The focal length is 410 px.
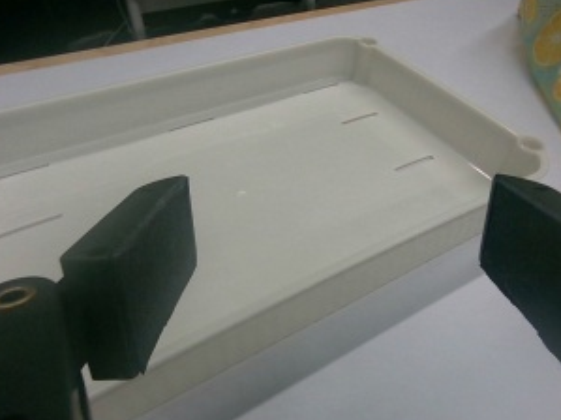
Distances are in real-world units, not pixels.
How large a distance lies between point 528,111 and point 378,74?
0.441ft

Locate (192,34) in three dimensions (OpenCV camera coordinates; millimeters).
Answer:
(-95, -191, 451)

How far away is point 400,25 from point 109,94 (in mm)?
344

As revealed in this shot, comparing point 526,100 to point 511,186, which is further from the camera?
point 526,100

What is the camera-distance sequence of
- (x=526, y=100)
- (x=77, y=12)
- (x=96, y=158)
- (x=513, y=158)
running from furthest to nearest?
(x=77, y=12), (x=526, y=100), (x=96, y=158), (x=513, y=158)

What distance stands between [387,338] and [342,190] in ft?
0.34

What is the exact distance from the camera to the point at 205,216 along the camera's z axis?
0.25 metres

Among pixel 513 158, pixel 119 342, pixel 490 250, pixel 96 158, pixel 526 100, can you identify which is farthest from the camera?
pixel 526 100

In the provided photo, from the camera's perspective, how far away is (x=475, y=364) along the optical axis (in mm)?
180

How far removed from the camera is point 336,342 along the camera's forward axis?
19.0cm

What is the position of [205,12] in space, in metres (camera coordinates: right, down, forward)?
(-0.367, -0.979, 2.046)

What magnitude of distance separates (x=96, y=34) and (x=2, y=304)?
7.024 feet

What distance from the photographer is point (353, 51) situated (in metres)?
0.34

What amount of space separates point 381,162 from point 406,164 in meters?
0.02

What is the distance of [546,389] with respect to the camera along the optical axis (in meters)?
0.17

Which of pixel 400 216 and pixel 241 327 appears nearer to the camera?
pixel 241 327

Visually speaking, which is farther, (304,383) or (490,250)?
(304,383)

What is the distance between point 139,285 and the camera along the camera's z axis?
0.08 metres

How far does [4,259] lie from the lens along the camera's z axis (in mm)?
226

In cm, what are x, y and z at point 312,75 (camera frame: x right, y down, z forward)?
(2.8, -11.4, 34.4)

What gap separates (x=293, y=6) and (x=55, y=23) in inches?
45.34

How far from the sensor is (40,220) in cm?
24.7

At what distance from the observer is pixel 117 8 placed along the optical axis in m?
1.79
